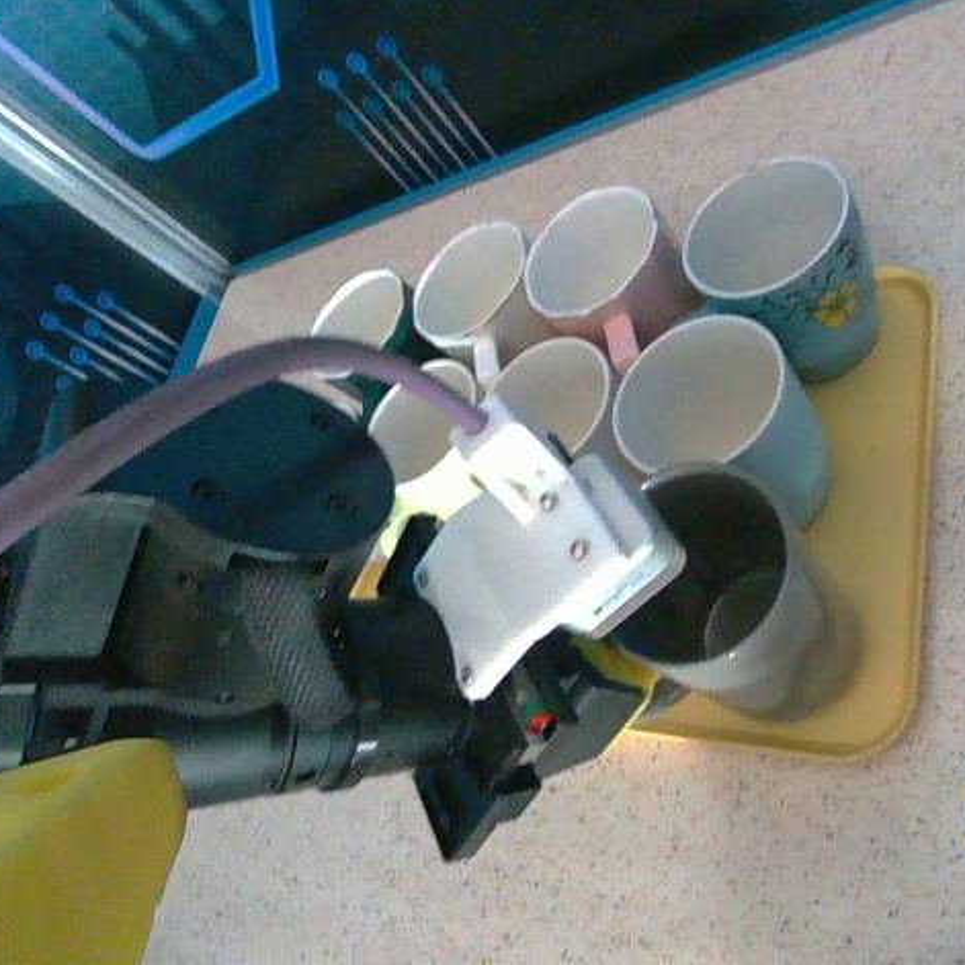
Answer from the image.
Is the flowered teal mug seen at (775, 248) small enough across to fit a 20 cm opening?
Yes
The flowered teal mug seen at (775, 248) — depth?
About 39.1 cm
Which is the more faraway one, the yellow tray or the white mug seen at (474, 310)?
The white mug
